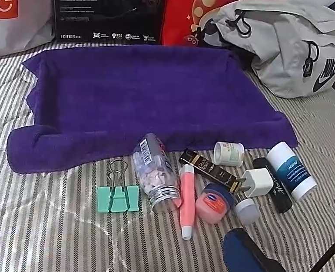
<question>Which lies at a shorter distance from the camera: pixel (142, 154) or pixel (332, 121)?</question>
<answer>Pixel (142, 154) sits closer.</answer>
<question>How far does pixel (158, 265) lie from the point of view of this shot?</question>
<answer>225 mm, roughly.</answer>
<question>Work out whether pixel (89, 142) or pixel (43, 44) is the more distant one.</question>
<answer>Pixel (43, 44), I'd say.</answer>
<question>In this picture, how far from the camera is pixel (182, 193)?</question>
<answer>276 mm.</answer>
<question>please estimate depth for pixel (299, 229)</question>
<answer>Depth: 284 mm.</answer>
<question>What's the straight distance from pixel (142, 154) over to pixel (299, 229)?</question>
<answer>I'd say 212 mm.</answer>
